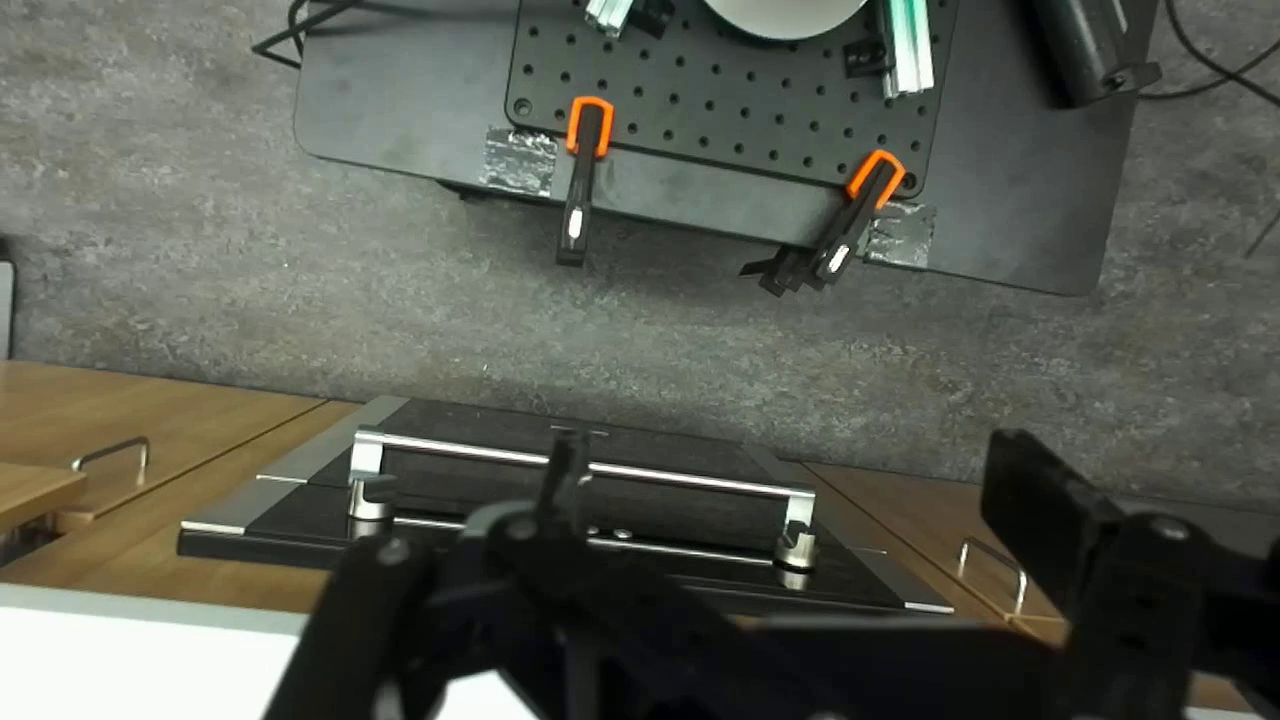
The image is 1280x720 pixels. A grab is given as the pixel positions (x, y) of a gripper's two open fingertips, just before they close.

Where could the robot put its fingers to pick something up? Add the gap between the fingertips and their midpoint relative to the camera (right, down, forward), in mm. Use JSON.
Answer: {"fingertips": [[558, 174], [607, 183]], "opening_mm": 35, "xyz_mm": [-41, -128, 514]}

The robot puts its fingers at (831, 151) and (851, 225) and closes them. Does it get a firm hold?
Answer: No

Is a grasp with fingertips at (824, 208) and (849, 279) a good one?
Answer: Yes

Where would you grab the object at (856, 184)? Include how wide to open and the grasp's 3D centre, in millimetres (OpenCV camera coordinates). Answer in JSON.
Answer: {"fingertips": [[829, 200], [873, 232]], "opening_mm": 40, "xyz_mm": [150, -105, 528]}

